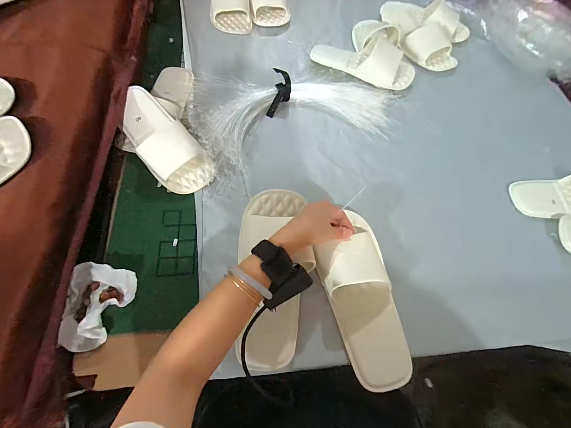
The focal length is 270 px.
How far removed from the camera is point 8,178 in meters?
0.356

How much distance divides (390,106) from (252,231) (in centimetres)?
41.8

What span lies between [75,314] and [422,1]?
3.708 ft

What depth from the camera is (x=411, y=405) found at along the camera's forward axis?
49.4cm

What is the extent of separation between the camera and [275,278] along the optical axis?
0.335m

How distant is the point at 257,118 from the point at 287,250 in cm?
32.7

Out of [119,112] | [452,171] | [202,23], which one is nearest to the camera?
[119,112]

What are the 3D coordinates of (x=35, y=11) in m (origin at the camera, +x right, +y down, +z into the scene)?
(-0.476, -0.386, 0.513)

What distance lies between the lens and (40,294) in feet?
1.077

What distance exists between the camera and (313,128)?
1.848ft

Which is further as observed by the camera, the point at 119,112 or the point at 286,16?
the point at 286,16

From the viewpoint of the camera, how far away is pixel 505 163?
544mm

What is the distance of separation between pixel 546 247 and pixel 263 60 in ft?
2.257

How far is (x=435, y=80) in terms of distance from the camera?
0.652 m

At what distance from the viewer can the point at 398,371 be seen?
38.0 cm

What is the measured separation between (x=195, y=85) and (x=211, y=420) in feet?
2.114

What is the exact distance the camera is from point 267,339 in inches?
17.25

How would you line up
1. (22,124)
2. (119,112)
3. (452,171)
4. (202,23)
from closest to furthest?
(22,124) < (119,112) < (452,171) < (202,23)

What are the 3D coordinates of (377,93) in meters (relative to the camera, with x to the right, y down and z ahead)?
(0.203, -0.267, 0.595)

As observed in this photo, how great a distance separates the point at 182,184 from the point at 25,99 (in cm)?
25.9

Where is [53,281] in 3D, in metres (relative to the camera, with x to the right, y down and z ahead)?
(-0.292, 0.085, 0.339)

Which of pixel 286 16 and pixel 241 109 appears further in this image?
pixel 286 16

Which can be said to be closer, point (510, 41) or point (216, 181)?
point (216, 181)
